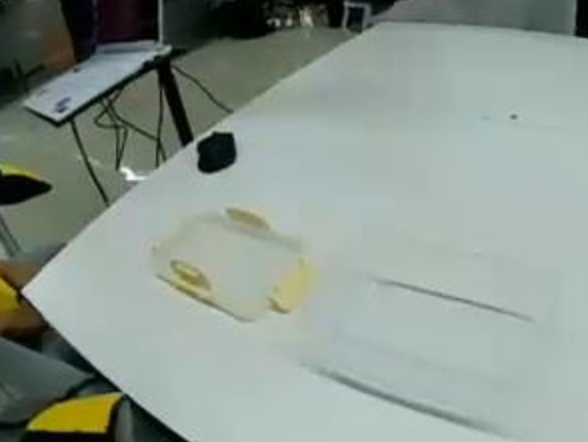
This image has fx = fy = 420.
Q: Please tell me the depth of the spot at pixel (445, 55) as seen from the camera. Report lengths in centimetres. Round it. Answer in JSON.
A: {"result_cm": 85}
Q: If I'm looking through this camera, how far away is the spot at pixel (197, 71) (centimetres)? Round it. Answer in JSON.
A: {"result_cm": 382}
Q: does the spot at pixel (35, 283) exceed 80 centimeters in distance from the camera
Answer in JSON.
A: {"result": false}
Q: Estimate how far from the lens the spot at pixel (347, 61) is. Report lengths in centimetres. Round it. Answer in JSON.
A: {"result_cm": 92}
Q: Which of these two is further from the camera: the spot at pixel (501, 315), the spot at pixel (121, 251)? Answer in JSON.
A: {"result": "spot at pixel (121, 251)"}
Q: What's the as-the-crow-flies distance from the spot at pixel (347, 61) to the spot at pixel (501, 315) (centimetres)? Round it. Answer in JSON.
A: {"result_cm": 75}
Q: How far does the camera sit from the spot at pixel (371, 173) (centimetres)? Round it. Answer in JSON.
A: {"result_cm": 53}
